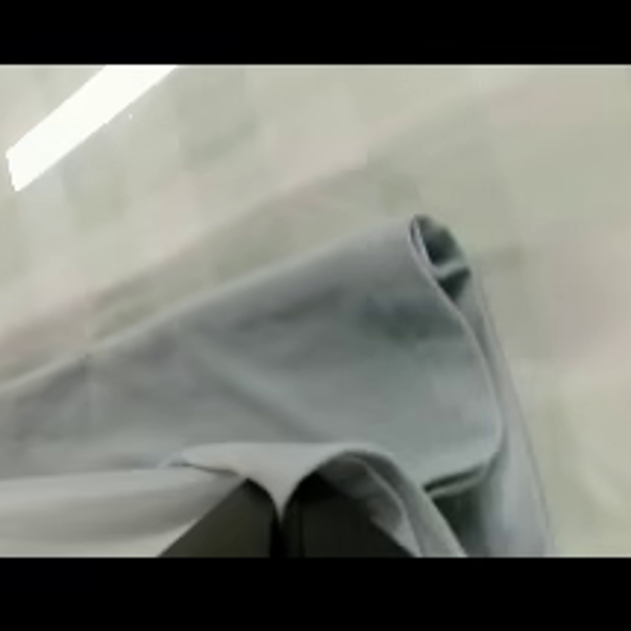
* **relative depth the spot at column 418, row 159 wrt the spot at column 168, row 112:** -6.0 centimeters
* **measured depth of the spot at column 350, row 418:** 22.6 centimeters
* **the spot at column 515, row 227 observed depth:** 20.5 centimeters
